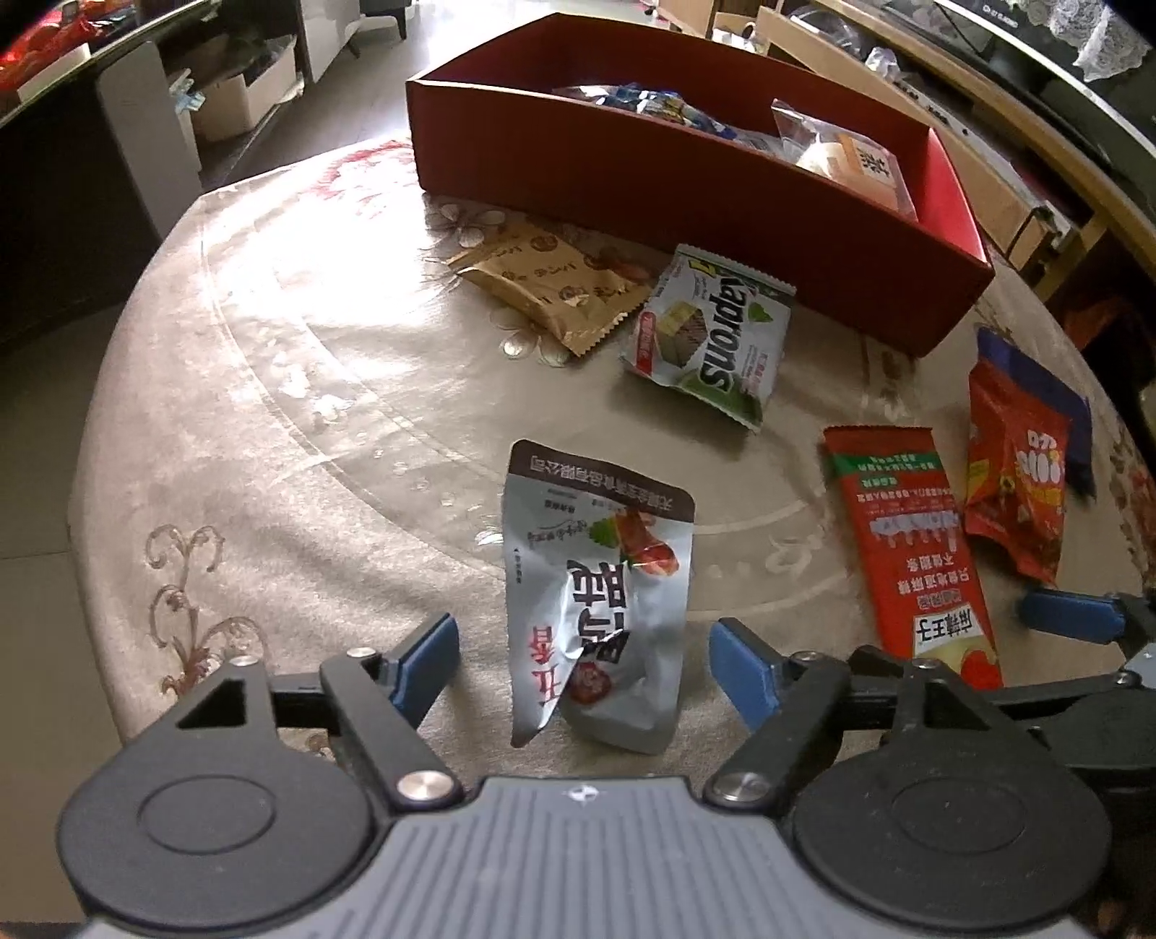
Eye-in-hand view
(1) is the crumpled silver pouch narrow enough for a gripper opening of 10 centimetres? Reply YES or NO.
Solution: YES
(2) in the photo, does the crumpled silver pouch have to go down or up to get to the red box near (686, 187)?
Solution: Up
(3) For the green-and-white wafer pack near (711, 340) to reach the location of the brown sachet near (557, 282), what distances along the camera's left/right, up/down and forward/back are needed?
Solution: 5.9 centimetres to the left, 2.9 centimetres up, 1.4 centimetres forward
